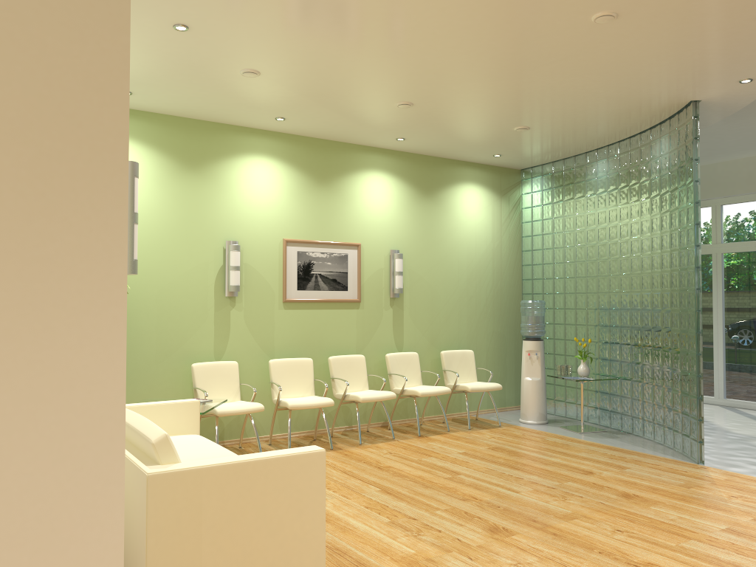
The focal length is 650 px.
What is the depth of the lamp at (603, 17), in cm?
430.7
